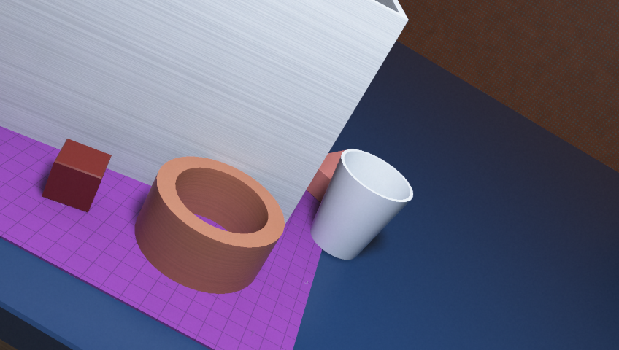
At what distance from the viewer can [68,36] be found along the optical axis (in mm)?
457

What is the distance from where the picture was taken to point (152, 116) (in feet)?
1.611

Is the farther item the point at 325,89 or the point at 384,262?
the point at 384,262

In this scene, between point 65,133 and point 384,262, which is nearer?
point 65,133

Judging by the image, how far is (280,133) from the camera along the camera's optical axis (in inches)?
19.77

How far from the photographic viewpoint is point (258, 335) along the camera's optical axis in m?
0.442

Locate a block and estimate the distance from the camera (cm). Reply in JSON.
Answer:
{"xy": [76, 175], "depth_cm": 44.1}

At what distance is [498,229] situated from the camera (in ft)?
2.675

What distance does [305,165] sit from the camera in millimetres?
518

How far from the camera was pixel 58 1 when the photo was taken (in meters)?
0.443

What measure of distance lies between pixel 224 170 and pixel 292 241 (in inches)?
3.90

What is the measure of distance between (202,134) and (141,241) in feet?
0.331

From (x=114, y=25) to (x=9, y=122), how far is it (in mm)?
123

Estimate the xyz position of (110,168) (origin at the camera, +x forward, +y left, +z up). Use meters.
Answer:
(0.515, 0.165, 0.005)

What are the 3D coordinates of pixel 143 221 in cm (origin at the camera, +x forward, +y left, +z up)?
(45.5, 12.2, -3.4)

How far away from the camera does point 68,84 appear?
47.6 cm

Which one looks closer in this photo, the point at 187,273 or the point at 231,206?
the point at 187,273

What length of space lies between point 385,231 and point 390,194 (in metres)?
0.086
